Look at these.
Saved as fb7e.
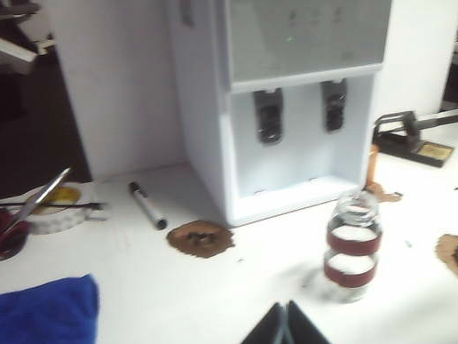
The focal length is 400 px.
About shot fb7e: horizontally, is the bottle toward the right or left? right
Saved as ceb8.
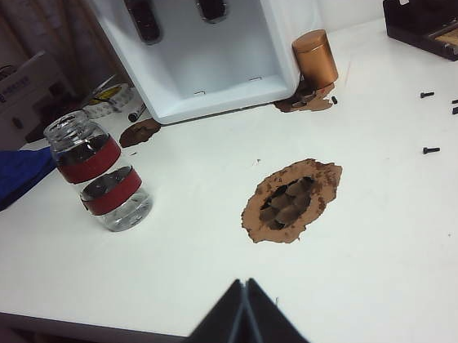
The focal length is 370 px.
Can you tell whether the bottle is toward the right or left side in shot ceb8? left
